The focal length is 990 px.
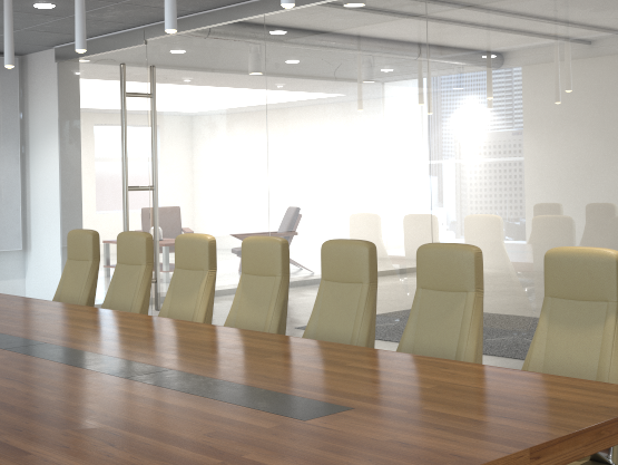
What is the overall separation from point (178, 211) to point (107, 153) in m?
1.54

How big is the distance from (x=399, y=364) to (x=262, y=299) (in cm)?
203

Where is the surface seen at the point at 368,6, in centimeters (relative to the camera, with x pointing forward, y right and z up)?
(823, 50, 191)

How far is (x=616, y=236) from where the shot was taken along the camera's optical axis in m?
6.66

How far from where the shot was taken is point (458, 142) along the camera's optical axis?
7608 mm

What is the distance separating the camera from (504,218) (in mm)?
7325

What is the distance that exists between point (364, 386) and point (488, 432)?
890 mm

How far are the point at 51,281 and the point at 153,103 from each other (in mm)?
3165

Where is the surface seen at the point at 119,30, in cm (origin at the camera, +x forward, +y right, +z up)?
(1099, -212, 226)

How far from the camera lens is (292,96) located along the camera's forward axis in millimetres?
8991

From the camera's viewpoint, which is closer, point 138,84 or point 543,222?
point 543,222

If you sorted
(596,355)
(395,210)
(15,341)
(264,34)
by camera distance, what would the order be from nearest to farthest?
(596,355) → (15,341) → (395,210) → (264,34)

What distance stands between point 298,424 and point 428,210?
4.46 m

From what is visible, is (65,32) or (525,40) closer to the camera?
(525,40)

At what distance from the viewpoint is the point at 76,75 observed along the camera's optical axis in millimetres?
11833

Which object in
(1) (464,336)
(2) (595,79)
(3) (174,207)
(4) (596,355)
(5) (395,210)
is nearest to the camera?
(4) (596,355)

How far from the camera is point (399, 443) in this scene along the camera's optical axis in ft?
10.9

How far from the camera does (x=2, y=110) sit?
41.2 ft

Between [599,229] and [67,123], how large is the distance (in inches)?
290

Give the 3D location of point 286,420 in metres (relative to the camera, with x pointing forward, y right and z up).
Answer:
(3.67, -0.08, -0.69)

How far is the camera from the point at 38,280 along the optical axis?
12.8 meters

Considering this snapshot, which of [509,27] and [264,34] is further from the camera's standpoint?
[264,34]

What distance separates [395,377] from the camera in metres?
4.40
